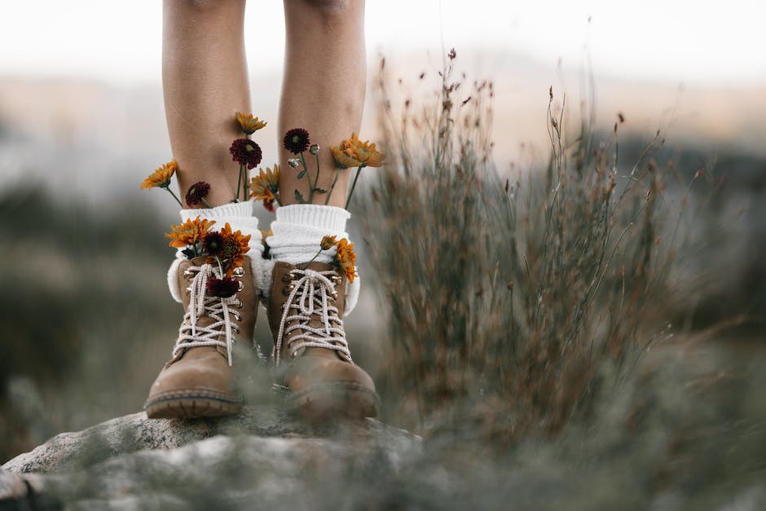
Seen from the camera, the white knit sock at (308, 238) lies at a depth of 1.30 m.
Measured in 3D, the distance from the boot sole at (191, 405) to the sock cuff at (234, 220) is 0.23 m.
Relative to the camera, the boot sole at (191, 405) sits at a depth of 1.17 m.
The depth of the sock cuff at (234, 220) is 1.30 m.
From the lens, the brown leather boot at (204, 347) is about 1.25 m away.
The distance between the camera and the white shoelace at (211, 311) comes out to 1.28 m.
The distance between the camera and the spot at pixel (438, 279) comes out to 1.32 m.
The distance between the camera and the spot at pixel (588, 246) comes out to 1.24 m.
